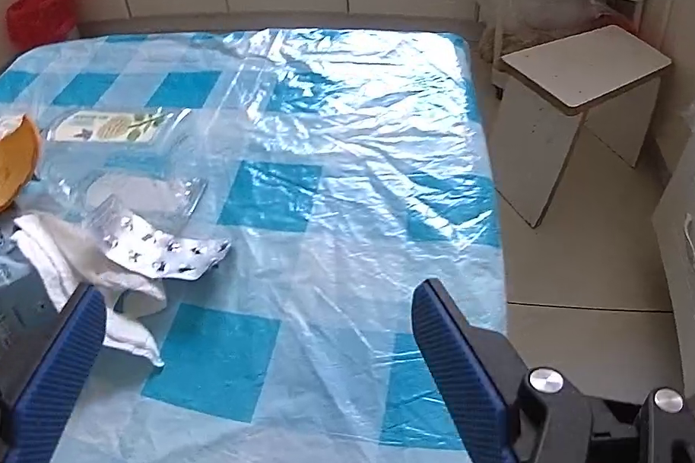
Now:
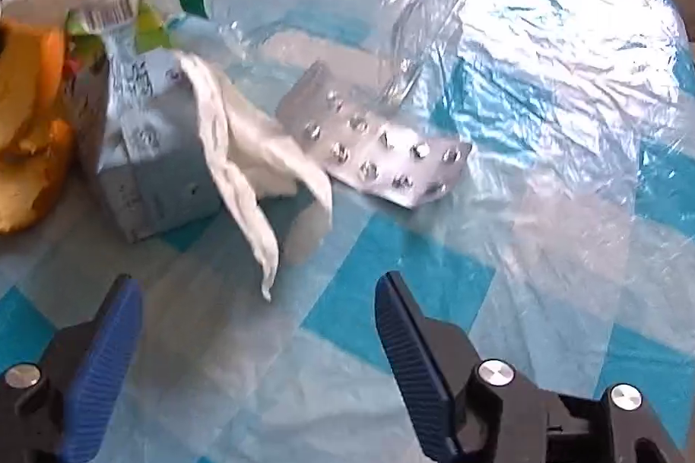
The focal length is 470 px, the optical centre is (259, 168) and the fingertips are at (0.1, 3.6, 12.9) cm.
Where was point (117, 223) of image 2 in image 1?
out of view
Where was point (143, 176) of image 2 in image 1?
[3, 297]
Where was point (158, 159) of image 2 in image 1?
[12, 284]
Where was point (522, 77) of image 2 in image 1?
[294, 162]
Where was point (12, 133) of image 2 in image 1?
out of view
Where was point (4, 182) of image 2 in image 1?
out of view
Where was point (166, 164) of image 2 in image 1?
[17, 288]
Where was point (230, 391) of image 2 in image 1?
[102, 449]
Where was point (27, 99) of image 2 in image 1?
out of view
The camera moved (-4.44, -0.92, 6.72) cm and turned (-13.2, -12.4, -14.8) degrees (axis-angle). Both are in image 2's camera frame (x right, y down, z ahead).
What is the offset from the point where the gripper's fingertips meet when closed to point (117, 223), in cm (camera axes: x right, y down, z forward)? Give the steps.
Same point in image 1: out of view, so can't triangulate
Estimated depth: about 17.8 cm
Right of the camera: about -5.6 cm
Down from the camera: about 2.1 cm
Offset = (right, down, depth) - fingertips = (-5.6, 2.1, 17.8) - (0.1, 3.6, 12.9) = (-5.7, -1.5, 4.9) cm
Would closing now pinch that exact spot? no
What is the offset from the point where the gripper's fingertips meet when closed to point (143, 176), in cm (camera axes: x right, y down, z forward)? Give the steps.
Same point in image 1: (3, 297)
Lens distortion: too large to triangulate
Estimated depth: about 16.2 cm
Right of the camera = (x - centre x) * depth / focal length = (143 - 259) * 16.2 / 470 = -4.0 cm
Down from the camera = (y - centre y) * depth / focal length = (176 - 168) * 16.2 / 470 = 0.3 cm
Offset = (right, down, depth) - fingertips = (-4.0, 0.3, 16.2) - (0.1, 3.6, 12.9) = (-4.1, -3.3, 3.3) cm
Would closing now pinch that exact spot? no
